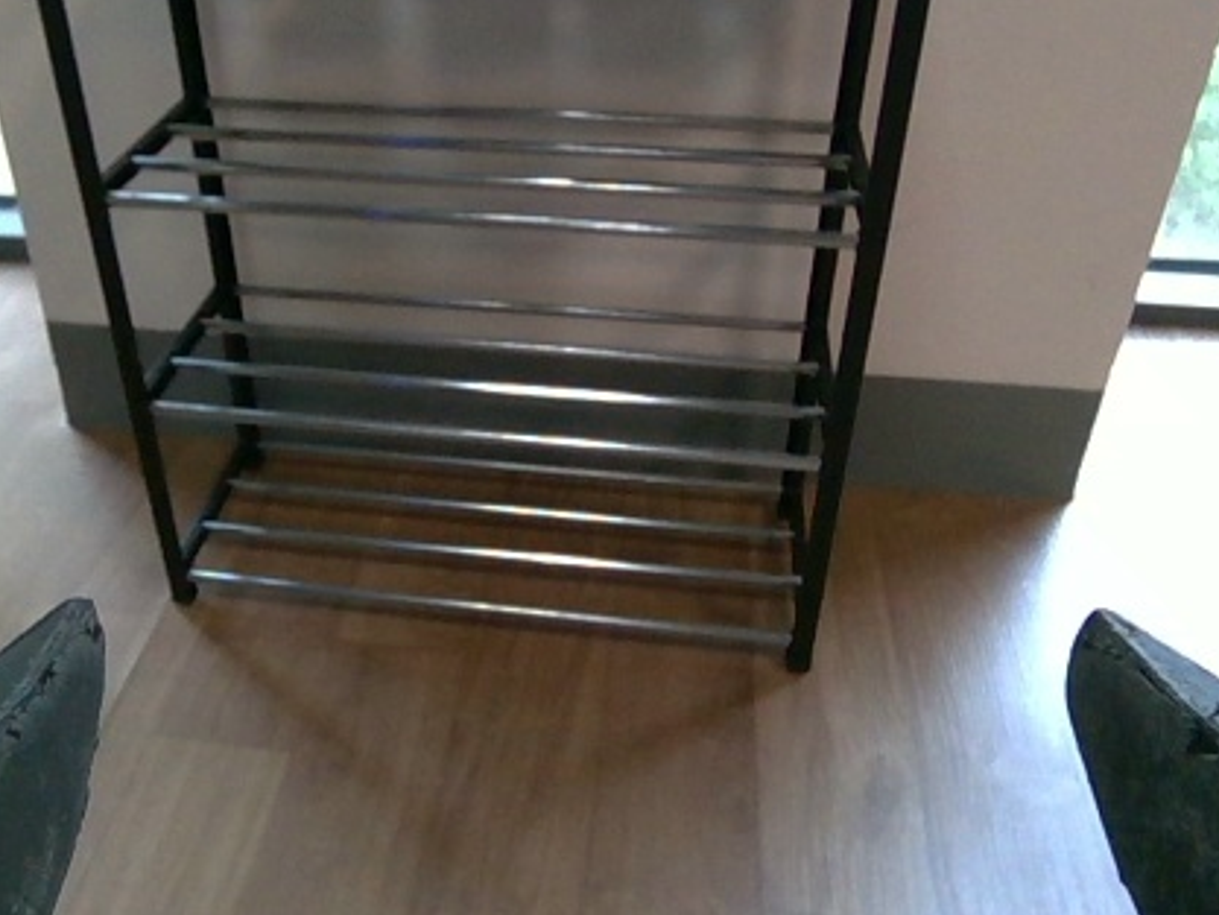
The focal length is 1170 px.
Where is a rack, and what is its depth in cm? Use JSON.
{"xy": [670, 524], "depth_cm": 98.9}
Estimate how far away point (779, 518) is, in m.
1.031
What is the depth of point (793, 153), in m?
0.885
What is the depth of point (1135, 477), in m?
1.114
